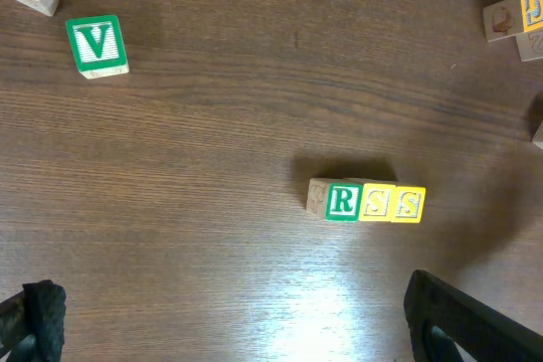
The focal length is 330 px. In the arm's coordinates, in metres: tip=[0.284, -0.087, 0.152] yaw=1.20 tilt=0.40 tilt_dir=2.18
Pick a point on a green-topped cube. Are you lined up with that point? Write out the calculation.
Green-topped cube: at (94, 31)
Spot straight below the gripper: (175, 198)
Gap right in the picture ≈ -0.050 m
Gap up in the picture ≈ 0.109 m
Picture right, in the arm's axes = (cos(yaw), sin(yaw)) = (cos(1.20), sin(1.20)) = (0.362, 0.932)
Picture up, in the arm's axes = (-sin(yaw), cos(yaw)) = (-0.932, 0.362)
Move = gap right * picture right + gap up * picture up = -0.050 * (0.362, 0.932) + 0.109 * (-0.932, 0.362) = (-0.120, -0.007) m
New position = tip + move = (0.284, -0.087) + (-0.120, -0.007) = (0.164, -0.094) m
Length of the move = sqrt((-0.120)^2 + (-0.007)^2) = 0.120 m
Lined up (within 0.02 m)? 0.120 >= 0.02, so no
